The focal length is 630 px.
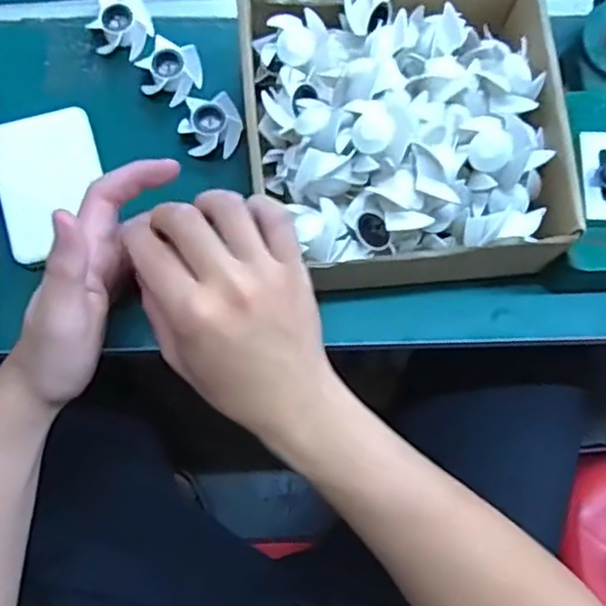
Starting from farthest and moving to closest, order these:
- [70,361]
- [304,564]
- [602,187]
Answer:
[304,564], [602,187], [70,361]

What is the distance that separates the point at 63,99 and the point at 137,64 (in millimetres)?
59

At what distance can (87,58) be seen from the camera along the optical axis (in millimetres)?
483

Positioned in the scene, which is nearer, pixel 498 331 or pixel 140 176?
pixel 140 176

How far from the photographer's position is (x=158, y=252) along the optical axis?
1.116 feet

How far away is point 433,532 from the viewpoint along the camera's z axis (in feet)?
1.169

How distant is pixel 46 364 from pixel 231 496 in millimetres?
773

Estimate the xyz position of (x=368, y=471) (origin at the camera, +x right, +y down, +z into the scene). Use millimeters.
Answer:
(38, 98, 356)

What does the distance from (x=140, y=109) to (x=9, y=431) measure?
0.245 m

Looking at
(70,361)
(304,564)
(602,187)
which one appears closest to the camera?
(70,361)

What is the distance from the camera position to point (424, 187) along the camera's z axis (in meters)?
0.367

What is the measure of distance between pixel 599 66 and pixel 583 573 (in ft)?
1.613

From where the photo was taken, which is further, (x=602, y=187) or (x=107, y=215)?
(x=602, y=187)

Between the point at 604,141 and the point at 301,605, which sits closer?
the point at 604,141

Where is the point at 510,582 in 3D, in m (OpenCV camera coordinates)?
(0.119, 0.162, 0.351)

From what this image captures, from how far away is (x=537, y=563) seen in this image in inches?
13.85

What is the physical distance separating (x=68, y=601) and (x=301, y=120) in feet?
1.320

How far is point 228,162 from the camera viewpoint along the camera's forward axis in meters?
0.466

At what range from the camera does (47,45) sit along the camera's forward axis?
1.596 ft

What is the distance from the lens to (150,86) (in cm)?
47.3

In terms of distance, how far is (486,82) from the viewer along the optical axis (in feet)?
1.343

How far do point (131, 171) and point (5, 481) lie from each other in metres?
0.195

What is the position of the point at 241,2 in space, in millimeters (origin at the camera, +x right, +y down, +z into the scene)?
(-39, -186, 418)
